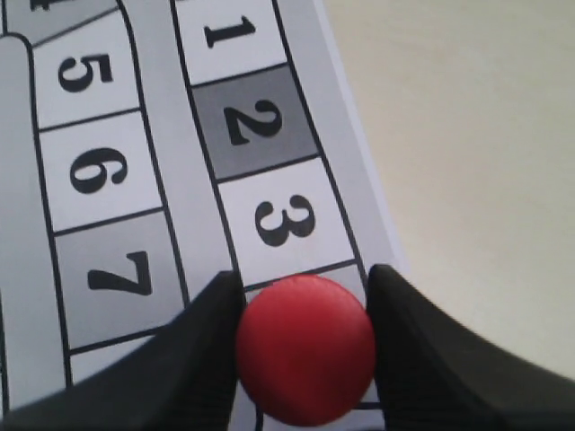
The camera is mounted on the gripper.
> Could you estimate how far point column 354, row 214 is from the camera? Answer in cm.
About 17.4 cm from the camera.
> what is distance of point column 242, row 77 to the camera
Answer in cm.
Roughly 19.4 cm.
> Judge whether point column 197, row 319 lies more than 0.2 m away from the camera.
Nope
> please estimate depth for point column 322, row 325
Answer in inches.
About 4.1 in from the camera.
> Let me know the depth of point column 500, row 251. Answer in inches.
Roughly 6.6 in from the viewpoint.
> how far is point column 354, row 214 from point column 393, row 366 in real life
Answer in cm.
8.6 cm or so.
